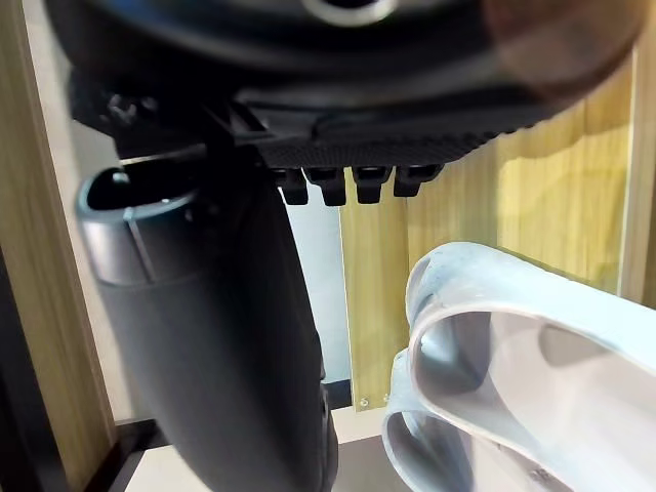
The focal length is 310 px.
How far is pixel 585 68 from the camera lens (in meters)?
0.046

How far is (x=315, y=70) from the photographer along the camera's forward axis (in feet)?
0.145

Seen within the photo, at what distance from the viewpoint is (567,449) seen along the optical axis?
0.122m

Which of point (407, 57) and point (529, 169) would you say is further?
point (529, 169)

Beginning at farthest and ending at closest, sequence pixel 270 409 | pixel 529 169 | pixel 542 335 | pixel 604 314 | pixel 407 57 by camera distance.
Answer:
pixel 529 169
pixel 542 335
pixel 604 314
pixel 270 409
pixel 407 57

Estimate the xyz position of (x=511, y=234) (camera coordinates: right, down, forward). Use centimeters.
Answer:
(10.8, -1.0, 18.7)

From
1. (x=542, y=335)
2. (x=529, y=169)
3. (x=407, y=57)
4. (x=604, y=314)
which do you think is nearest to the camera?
(x=407, y=57)

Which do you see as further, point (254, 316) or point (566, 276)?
point (566, 276)

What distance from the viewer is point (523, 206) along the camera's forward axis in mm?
178

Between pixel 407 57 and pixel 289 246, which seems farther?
pixel 289 246

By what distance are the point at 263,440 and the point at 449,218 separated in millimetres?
222

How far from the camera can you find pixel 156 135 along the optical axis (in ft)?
0.173

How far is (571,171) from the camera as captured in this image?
149 mm

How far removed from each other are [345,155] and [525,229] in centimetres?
15.5

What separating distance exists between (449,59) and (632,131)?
133mm

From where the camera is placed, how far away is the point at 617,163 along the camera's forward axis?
129mm

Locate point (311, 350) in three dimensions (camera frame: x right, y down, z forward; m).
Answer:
(-0.006, 0.025, 0.078)

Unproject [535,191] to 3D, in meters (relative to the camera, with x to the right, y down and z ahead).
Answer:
(0.111, -0.033, 0.170)

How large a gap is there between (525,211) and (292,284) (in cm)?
16.3

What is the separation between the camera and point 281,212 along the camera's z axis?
0.233 feet

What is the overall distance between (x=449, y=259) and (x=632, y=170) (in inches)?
3.47

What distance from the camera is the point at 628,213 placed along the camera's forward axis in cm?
12.8
